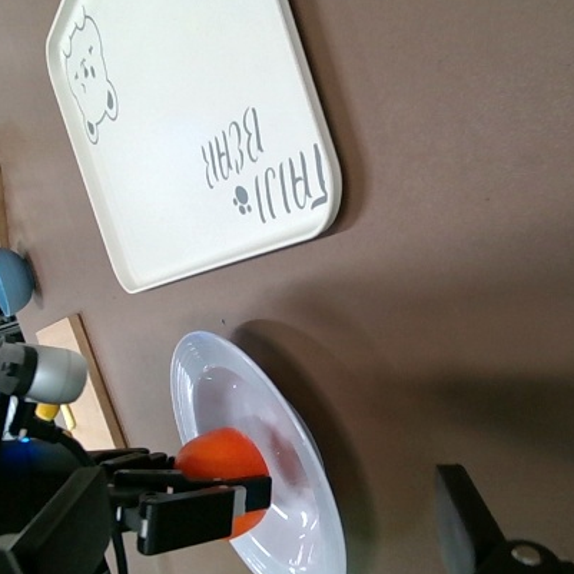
jaws right of the thin plate near (181, 76)? Answer yes or no.
yes
left or right: the orange near (222, 453) position relative to gripper in the image?
left
Is the gripper's fingertip position past the thin plate near (181, 76) after moving 0.1 m forward? Answer yes or no.
no
Toward the thin plate near (181, 76), does the orange near (222, 453) need to move up or down in the image?
up
